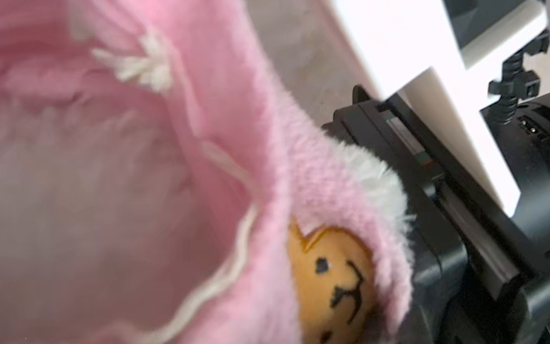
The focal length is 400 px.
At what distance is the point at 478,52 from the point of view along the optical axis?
7.8 centimetres

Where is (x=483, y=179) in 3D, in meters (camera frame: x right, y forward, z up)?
(0.062, 0.112, -0.003)

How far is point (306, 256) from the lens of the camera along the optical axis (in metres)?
0.085

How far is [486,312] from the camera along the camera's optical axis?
0.110m

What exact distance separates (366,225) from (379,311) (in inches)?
0.63

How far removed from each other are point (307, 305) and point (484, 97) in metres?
0.058

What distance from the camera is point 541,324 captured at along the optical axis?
0.098 metres

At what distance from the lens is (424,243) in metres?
0.106

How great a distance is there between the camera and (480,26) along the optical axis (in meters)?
0.074

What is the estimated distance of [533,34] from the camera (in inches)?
3.09

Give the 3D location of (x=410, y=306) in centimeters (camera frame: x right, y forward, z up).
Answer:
(2.7, 8.1, -2.5)

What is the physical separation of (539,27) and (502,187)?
0.162 feet

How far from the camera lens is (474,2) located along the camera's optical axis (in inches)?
2.73

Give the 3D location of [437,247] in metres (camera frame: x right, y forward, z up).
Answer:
(0.044, 0.106, -0.019)

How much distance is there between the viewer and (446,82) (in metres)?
0.079
